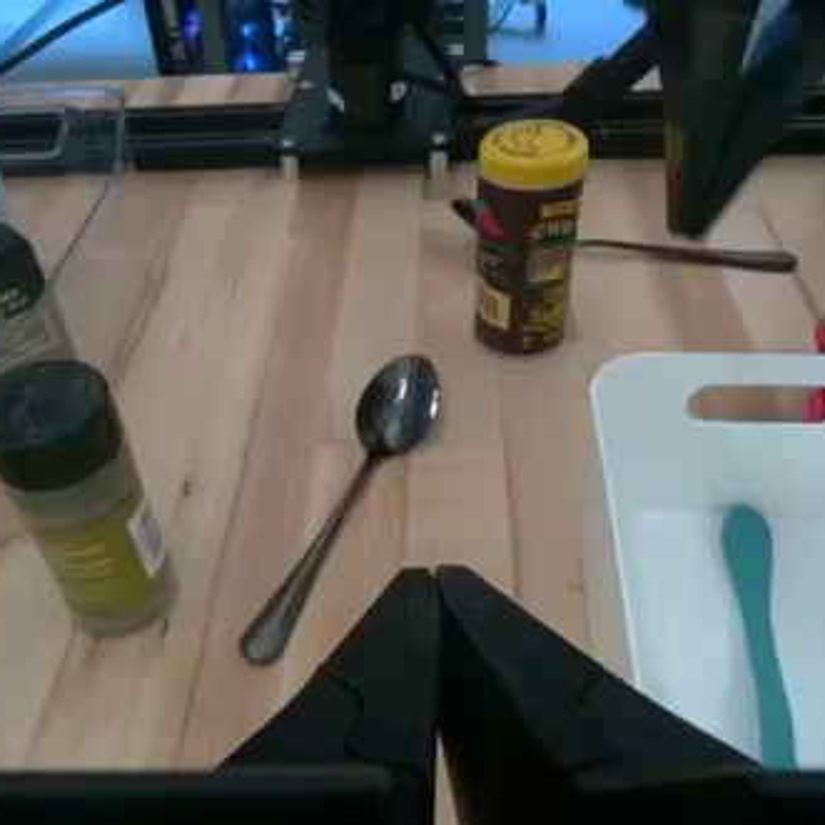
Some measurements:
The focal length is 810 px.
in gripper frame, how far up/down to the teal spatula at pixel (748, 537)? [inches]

The up/down move of the end effector in its own frame that lines it up with the teal spatula at pixel (748, 537) is 3.4 in down.

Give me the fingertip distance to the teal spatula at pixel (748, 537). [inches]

Straight-line range from the fingertips to the teal spatula at pixel (748, 537): 10.2 in.

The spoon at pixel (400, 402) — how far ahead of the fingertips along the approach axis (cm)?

The fingertips would come level with the spoon at pixel (400, 402) after a forward move of 26.9 cm.

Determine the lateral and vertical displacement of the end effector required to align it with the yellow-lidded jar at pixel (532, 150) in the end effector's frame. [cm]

Aligning the claw with the yellow-lidded jar at pixel (532, 150) in gripper coordinates takes 6.2 cm right and 6.1 cm up.

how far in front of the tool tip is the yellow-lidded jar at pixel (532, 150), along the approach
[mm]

The gripper's remaining advance to be level with the yellow-lidded jar at pixel (532, 150) is 290 mm.

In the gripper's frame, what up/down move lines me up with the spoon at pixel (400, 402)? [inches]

The up/down move of the end effector in its own frame that lines it up with the spoon at pixel (400, 402) is 2.0 in down.

